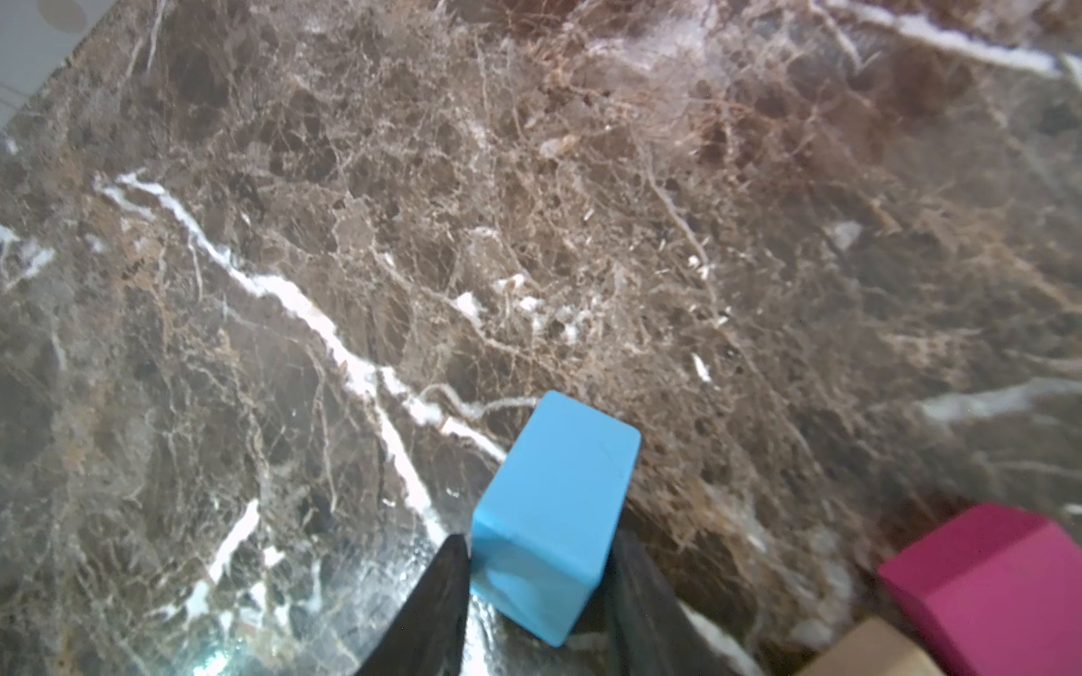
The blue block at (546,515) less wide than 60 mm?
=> Yep
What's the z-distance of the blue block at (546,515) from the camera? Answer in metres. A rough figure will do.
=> 0.08 m.
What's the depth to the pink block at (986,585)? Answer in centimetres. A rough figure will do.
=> Maybe 7 cm.
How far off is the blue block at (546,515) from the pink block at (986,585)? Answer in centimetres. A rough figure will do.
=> About 8 cm apart.
